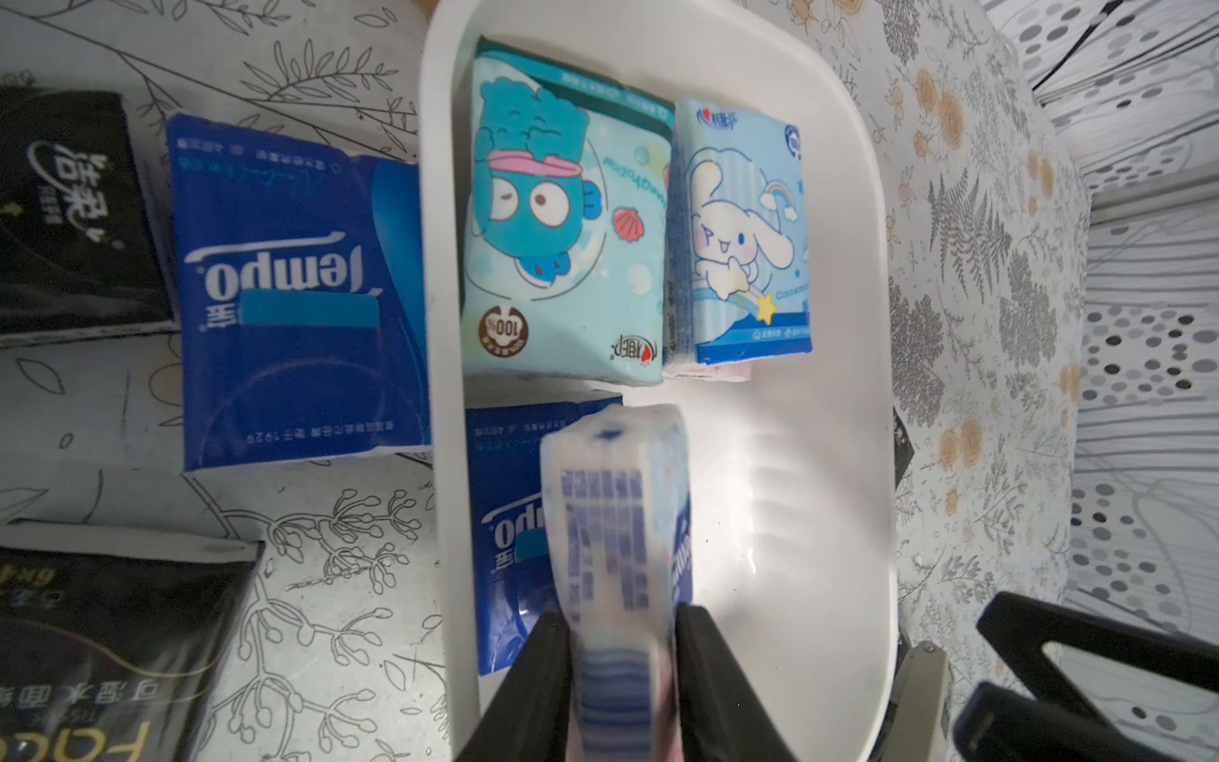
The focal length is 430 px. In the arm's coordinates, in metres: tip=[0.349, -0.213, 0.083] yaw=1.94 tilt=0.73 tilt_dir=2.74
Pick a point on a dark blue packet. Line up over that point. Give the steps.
Dark blue packet: pixel (508, 514)
Going straight down, the gripper lands at: (617, 626)
Gap right in the picture ≈ -0.013 m
Gap up in the picture ≈ 0.017 m
Picture right, in the arm's axes = (cos(yaw), sin(yaw)) = (cos(1.94), sin(1.94)) = (-0.361, 0.933)
Picture up, in the arm's axes = (-sin(yaw), cos(yaw)) = (-0.933, -0.361)
Move = gap right × picture right + gap up × picture up = -0.013 × (-0.361, 0.933) + 0.017 × (-0.933, -0.361) = (-0.011, -0.018) m
New position = tip + move = (0.349, -0.213) + (-0.011, -0.018) = (0.338, -0.231) m
Length of the move = √((-0.011)² + (-0.018)²) = 0.021 m
Lined up already (within 0.02 m)? 0.021 ≥ 0.02, so no
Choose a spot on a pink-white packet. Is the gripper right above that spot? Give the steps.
Pink-white packet: pixel (621, 514)
Going straight down, the gripper lands at: (617, 626)
Gap right in the picture ≈ -0.010 m
Gap up in the picture ≈ 0.027 m
Picture right, in the arm's axes = (cos(yaw), sin(yaw)) = (cos(1.94), sin(1.94)) = (-0.361, 0.933)
Picture up, in the arm's axes = (-sin(yaw), cos(yaw)) = (-0.933, -0.361)
Move = gap right × picture right + gap up × picture up = -0.010 × (-0.361, 0.933) + 0.027 × (-0.933, -0.361) = (-0.022, -0.019) m
New position = tip + move = (0.349, -0.213) + (-0.022, -0.019) = (0.327, -0.232) m
Length of the move = √((-0.022)² + (-0.019)²) = 0.029 m
Lined up (within 0.02 m)? 0.029 ≥ 0.02, so no
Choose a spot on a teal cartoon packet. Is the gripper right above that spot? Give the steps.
Teal cartoon packet: pixel (560, 218)
Going straight down, the gripper lands at: (617, 626)
Gap right in the picture ≈ -0.009 m
Gap up in the picture ≈ 0.087 m
Picture right, in the arm's axes = (cos(yaw), sin(yaw)) = (cos(1.94), sin(1.94)) = (-0.361, 0.933)
Picture up, in the arm's axes = (-sin(yaw), cos(yaw)) = (-0.933, -0.361)
Move = gap right × picture right + gap up × picture up = -0.009 × (-0.361, 0.933) + 0.087 × (-0.933, -0.361) = (-0.078, -0.040) m
New position = tip + move = (0.349, -0.213) + (-0.078, -0.040) = (0.271, -0.253) m
Length of the move = √((-0.078)² + (-0.040)²) = 0.088 m
Lined up (within 0.02 m)? 0.088 ≥ 0.02, so no
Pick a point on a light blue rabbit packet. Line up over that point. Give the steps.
Light blue rabbit packet: pixel (738, 231)
Going straight down, the gripper lands at: (617, 626)
Gap right in the picture ≈ 0.047 m
Gap up in the picture ≈ 0.094 m
Picture right, in the arm's axes = (cos(yaw), sin(yaw)) = (cos(1.94), sin(1.94)) = (-0.361, 0.933)
Picture up, in the arm's axes = (-sin(yaw), cos(yaw)) = (-0.933, -0.361)
Move = gap right × picture right + gap up × picture up = 0.047 × (-0.361, 0.933) + 0.094 × (-0.933, -0.361) = (-0.105, 0.010) m
New position = tip + move = (0.349, -0.213) + (-0.105, 0.010) = (0.244, -0.203) m
Length of the move = √((-0.105)² + 0.010²) = 0.105 m
Lined up already (within 0.02 m)? 0.105 ≥ 0.02, so no
